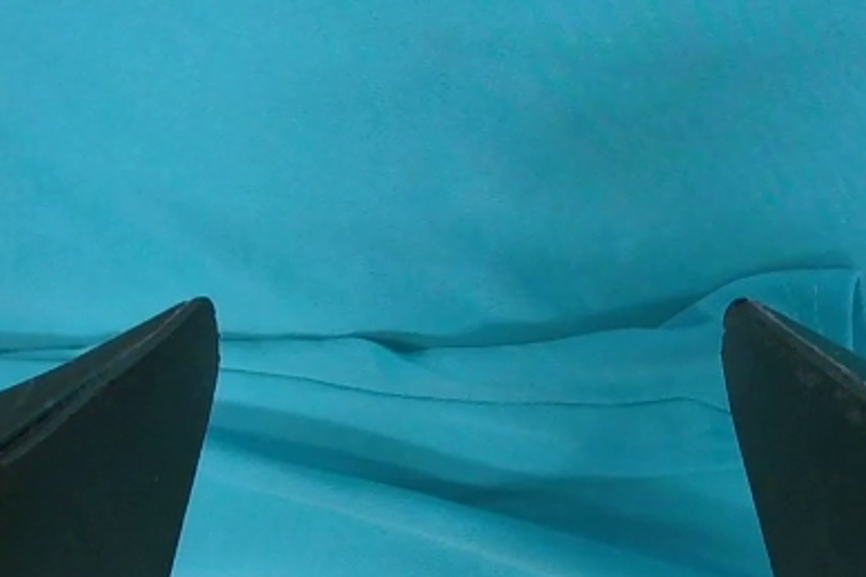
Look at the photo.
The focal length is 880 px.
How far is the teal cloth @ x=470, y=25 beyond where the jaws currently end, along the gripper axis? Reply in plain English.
Counting only the direction the gripper points, the teal cloth is ahead of the jaw tips by 8.9 centimeters.
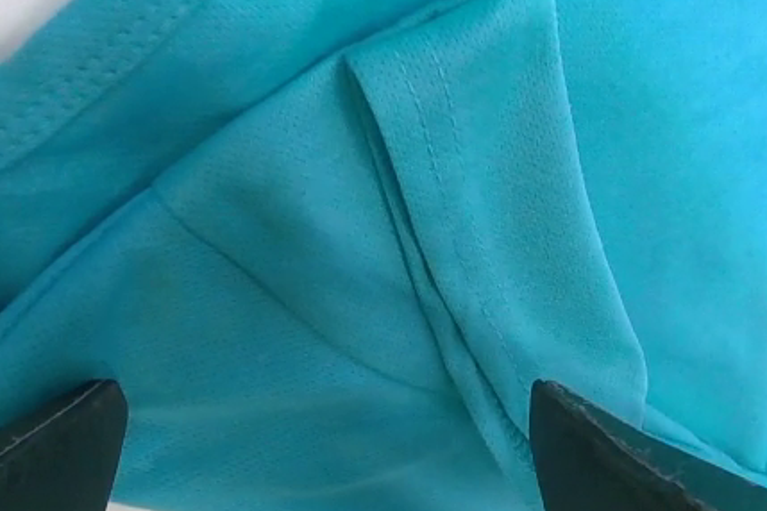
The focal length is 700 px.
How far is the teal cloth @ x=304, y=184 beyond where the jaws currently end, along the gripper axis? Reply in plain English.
Counting only the direction the gripper points, the teal cloth is ahead of the jaw tips by 3.0 centimeters.
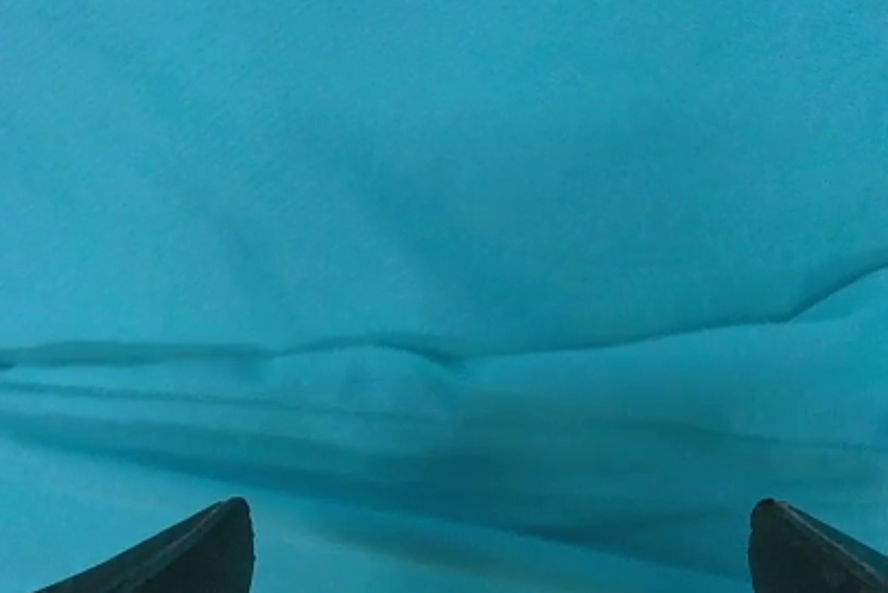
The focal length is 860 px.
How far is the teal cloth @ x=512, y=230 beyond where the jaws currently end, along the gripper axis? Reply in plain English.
Counting only the direction the gripper points, the teal cloth is ahead of the jaw tips by 5.9 centimeters.
